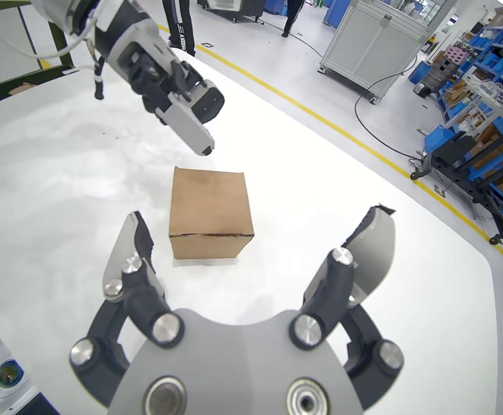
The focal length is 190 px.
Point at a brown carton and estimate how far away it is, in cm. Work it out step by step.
Location: (210, 218)
Opposite edges: (170, 213), (250, 213)
Size in pixels = 250 - 170 = 80 px
Actual size ≈ 7.9 cm
Depth = focal length * actual size / size in pixels = 190 * 7.9 / 80 = 18.8 cm
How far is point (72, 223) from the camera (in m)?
0.24
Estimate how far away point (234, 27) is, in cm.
281.6
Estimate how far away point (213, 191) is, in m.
0.21
